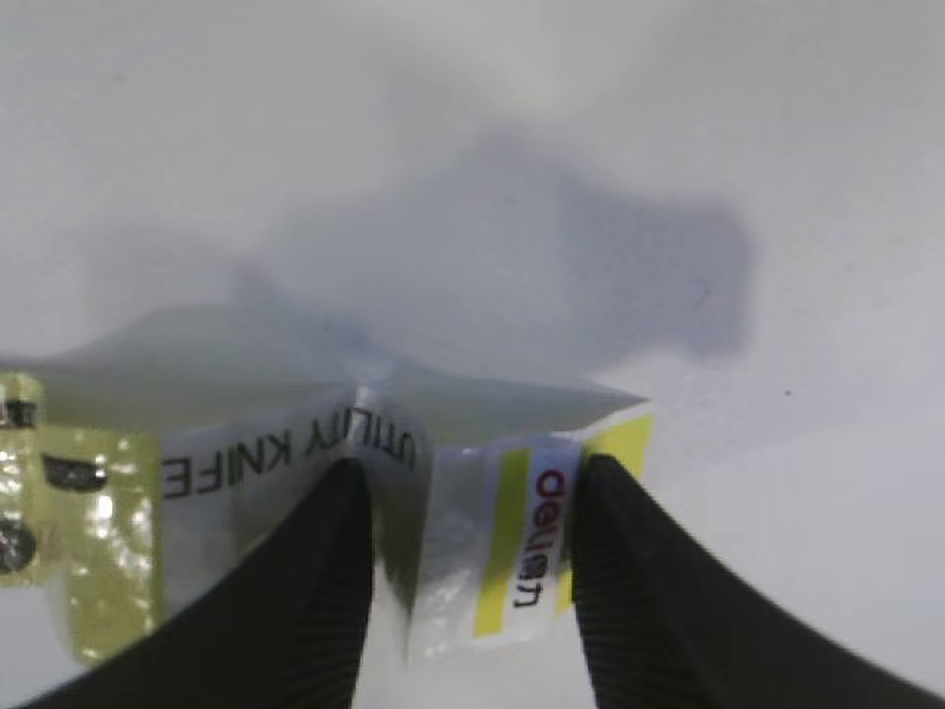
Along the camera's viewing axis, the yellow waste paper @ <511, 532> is four inches out.
